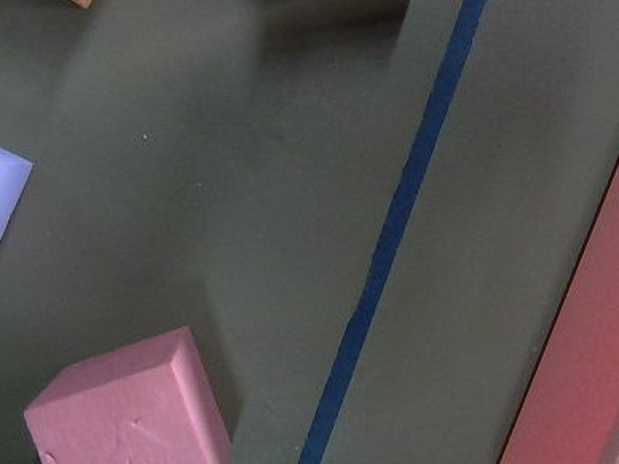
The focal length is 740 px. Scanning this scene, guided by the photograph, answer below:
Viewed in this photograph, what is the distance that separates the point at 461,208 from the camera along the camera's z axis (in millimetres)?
334

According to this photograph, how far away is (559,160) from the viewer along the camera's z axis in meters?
0.335

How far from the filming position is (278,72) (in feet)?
1.067

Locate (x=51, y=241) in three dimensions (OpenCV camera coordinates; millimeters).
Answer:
(-115, 4, 326)

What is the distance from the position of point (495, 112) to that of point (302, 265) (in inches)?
4.34

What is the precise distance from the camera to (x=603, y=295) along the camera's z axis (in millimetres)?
301

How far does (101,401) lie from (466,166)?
184 millimetres

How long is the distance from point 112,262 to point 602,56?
23.8cm

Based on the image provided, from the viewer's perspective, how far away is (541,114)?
1.092 feet

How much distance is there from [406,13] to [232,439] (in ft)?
0.679

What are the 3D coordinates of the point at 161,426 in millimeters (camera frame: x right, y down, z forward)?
(-55, 73, 277)

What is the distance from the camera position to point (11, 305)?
327 millimetres

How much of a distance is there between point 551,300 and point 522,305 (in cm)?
1.3

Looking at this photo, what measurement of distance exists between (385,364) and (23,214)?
17.6cm

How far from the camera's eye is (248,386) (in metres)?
0.336

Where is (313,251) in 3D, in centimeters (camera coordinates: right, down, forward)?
(0.2, 0.9, 33.3)

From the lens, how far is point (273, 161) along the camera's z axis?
0.328m

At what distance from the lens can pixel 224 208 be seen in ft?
1.079
